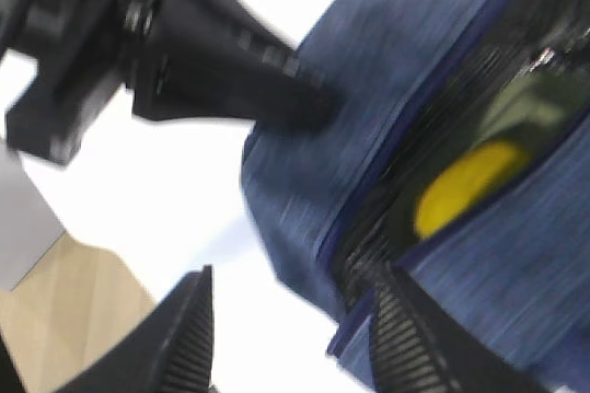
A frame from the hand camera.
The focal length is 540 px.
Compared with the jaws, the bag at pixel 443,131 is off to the right.
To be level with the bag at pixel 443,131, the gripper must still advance 11 centimeters.
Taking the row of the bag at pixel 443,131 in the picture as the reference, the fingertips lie below it.
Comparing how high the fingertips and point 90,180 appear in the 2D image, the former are lower.
